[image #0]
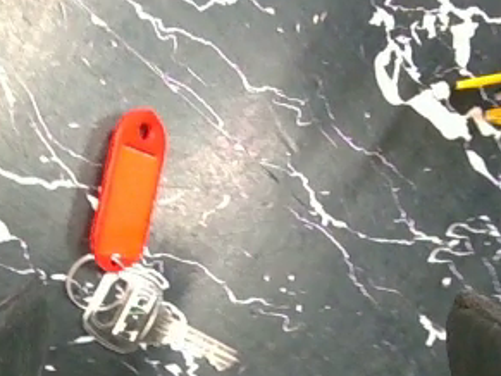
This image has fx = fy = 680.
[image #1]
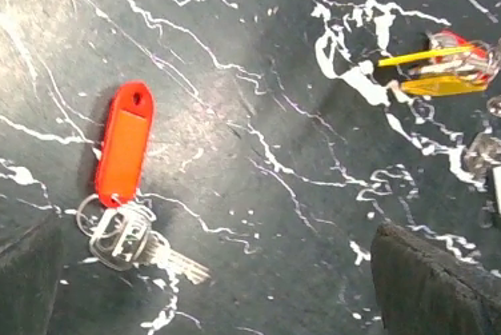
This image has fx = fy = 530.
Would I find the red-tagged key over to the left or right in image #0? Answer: left
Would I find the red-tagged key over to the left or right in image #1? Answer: left
